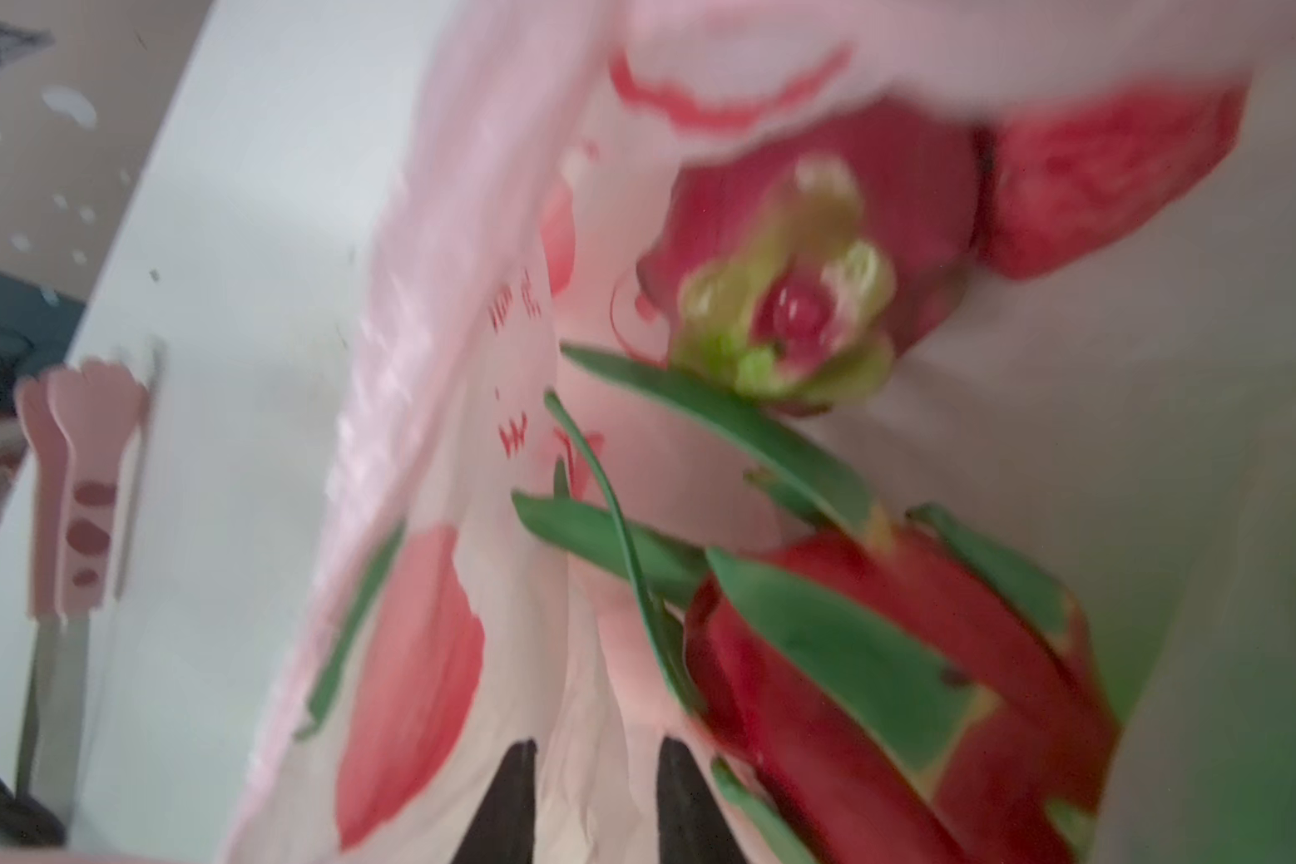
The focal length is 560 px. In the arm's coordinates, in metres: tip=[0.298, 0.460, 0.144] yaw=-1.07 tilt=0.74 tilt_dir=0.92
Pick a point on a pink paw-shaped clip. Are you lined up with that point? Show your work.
Pink paw-shaped clip: at (78, 495)
Going straight down, the gripper lands at: (709, 660)
Offset right in the image: about -0.319 m
Offset up in the image: about 0.070 m
Image right, in the arm's axes = (cos(yaw), sin(yaw)) = (cos(-1.07), sin(-1.07)) = (0.480, -0.877)
Image up, in the arm's axes = (-sin(yaw), cos(yaw)) = (0.877, 0.480)
Move = offset right * image right + offset up * image up = -0.319 * (0.480, -0.877) + 0.070 * (0.877, 0.480) = (-0.092, 0.313) m
Goal = tip + move = (0.298, 0.460) + (-0.092, 0.313) = (0.206, 0.773) m
Length of the move = sqrt((-0.092)^2 + 0.313^2) = 0.326 m
Lined up (within 0.02 m)? 0.326 >= 0.02, so no
